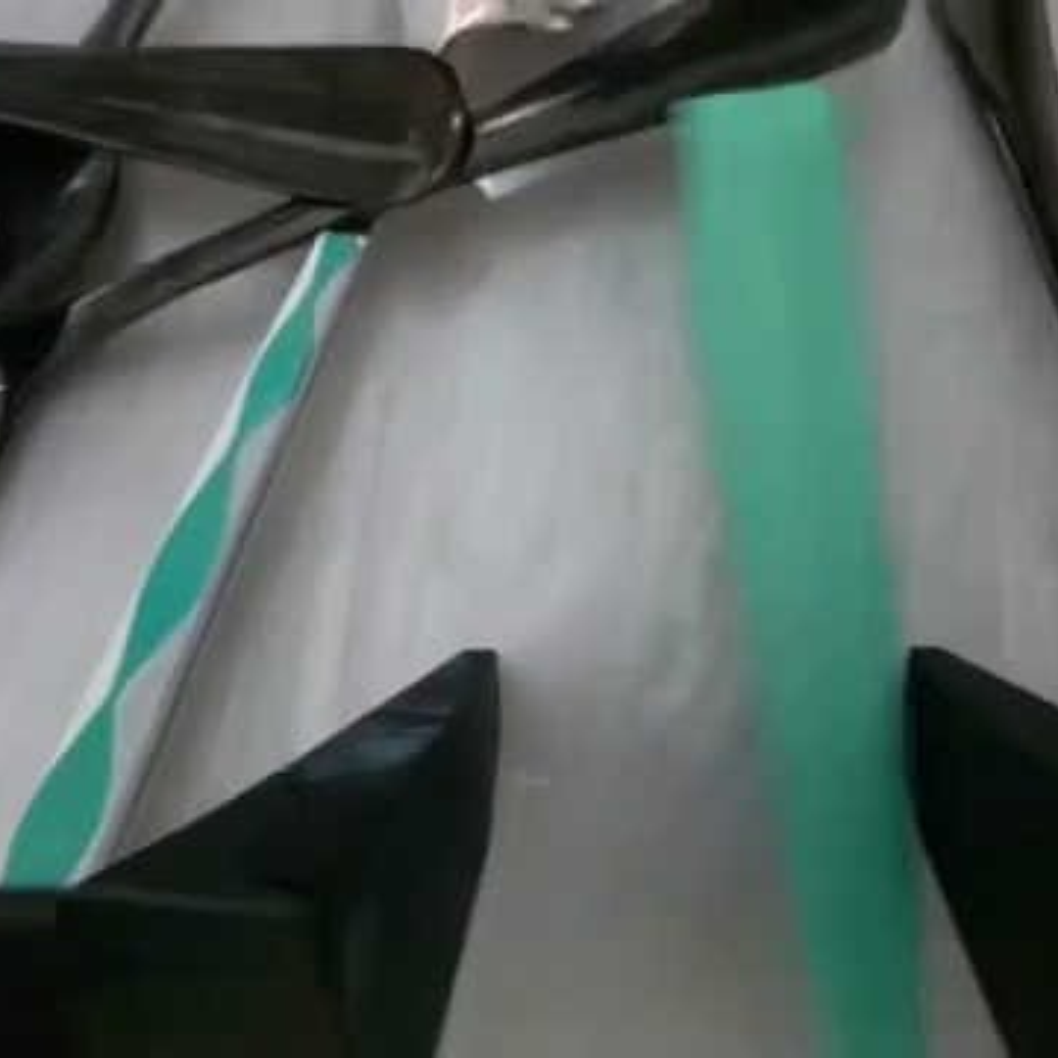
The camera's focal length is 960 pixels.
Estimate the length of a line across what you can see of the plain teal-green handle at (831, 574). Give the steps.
True span ≈ 1.8 cm
Edge pixels: (742, 585), (890, 567)
Span in pixels = sqrt((890 - 742)^2 + (585 - 567)^2) = 149 px
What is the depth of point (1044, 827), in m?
0.077
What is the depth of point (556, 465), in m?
0.113
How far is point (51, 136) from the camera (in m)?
0.115
